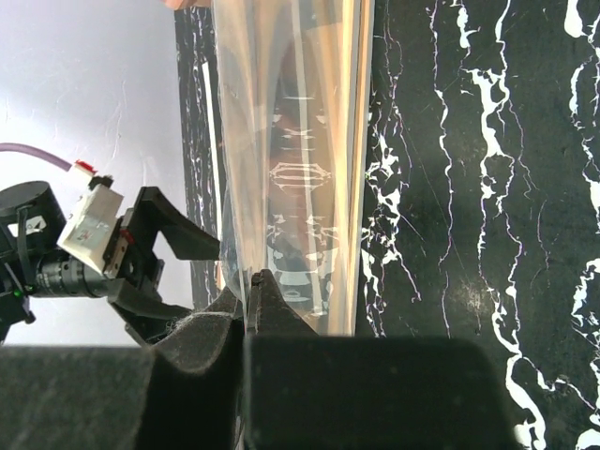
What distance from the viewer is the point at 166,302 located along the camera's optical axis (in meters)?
0.870

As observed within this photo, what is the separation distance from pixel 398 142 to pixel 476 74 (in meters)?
0.081

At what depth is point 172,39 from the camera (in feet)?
2.853

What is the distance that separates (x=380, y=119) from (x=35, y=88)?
2.289ft

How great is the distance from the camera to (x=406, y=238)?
1.160 feet

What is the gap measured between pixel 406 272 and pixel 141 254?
248mm

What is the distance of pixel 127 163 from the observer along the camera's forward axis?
0.823 metres

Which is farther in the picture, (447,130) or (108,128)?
(108,128)

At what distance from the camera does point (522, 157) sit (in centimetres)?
26.8

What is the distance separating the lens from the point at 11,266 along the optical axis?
0.357 metres

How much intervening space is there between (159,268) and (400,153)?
0.274m

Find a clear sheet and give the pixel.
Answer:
(296, 141)

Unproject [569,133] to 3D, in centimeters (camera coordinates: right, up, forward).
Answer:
(15.5, 5.3, 24.4)

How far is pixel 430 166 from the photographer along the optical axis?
32.8 cm

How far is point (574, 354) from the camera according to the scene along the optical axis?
0.819 ft

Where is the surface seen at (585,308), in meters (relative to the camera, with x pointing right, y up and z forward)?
(0.164, -0.048, 0.243)

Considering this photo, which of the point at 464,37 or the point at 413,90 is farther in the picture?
the point at 413,90

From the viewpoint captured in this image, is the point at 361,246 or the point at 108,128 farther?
the point at 108,128
